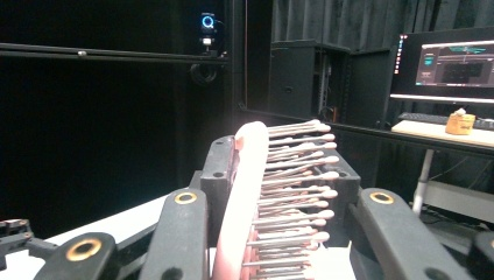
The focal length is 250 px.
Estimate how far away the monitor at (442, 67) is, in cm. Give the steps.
Real size ≈ 34.9 cm
Opposite edges: (442, 32), (442, 102)
Size in the image = 102 - 32 = 70 px
Distance from the camera = focal length × real size / size in the image = 250 × 34.9 / 70 = 124.6 cm
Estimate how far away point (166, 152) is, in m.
1.35
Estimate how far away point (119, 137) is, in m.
1.17
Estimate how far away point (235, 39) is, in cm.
139.2
